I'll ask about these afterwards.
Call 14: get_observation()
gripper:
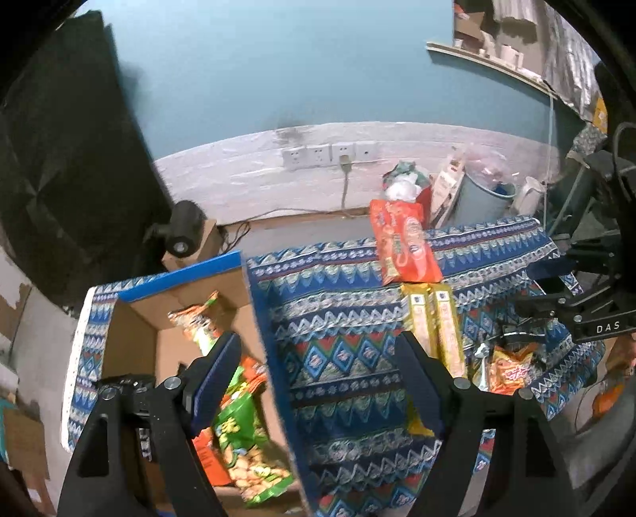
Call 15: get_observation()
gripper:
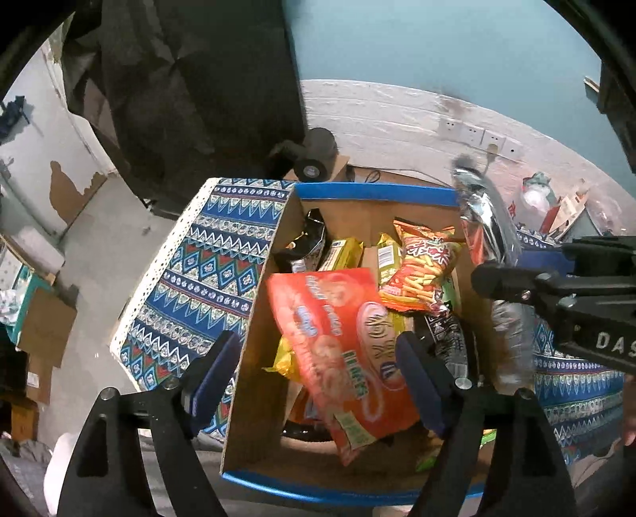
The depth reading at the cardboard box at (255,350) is 18 centimetres.
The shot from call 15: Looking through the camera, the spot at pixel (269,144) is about 69 centimetres away.
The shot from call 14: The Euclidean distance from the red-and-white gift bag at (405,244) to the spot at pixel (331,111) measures 58 centimetres.
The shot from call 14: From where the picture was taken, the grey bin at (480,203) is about 73 centimetres away.
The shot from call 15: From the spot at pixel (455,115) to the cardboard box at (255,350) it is 88 centimetres.
